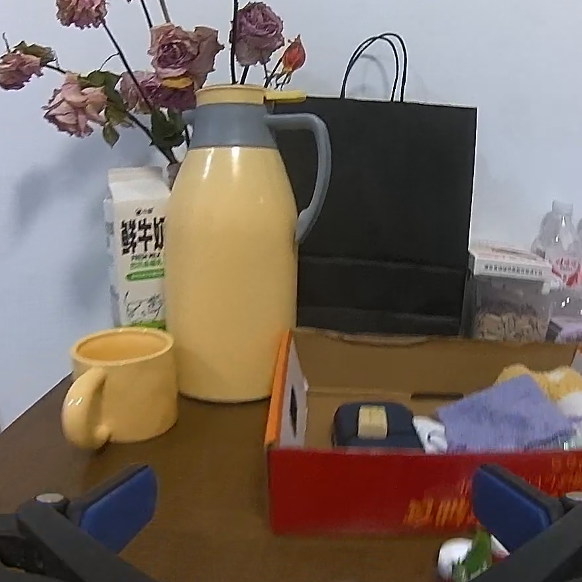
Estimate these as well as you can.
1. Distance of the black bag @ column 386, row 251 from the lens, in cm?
59 centimeters.
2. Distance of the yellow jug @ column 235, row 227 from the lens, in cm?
44 centimeters.
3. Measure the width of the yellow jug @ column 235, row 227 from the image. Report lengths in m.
0.13 meters.
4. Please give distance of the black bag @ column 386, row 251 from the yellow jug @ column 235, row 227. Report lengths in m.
0.22 meters.
